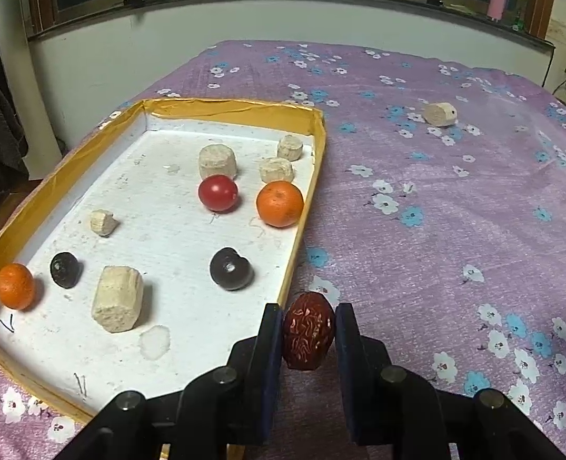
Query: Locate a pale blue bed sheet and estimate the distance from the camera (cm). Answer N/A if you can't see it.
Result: N/A
Query: Range to the spot at (298, 309), in cm?
Result: Approximately 11.7 cm.
Query: Do you have the yellow tray in sight?
Result: Yep.
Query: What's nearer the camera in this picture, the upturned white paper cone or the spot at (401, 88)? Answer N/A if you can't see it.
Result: N/A
Query: Locate a wrinkled red date with one point. Answer N/A if you can't see it.
Result: (308, 329)
Query: For this image, determine the depth of the beige chunk at (439, 113). (Unit: cm)
Answer N/A if you can't see it.
Result: Approximately 35.5 cm.
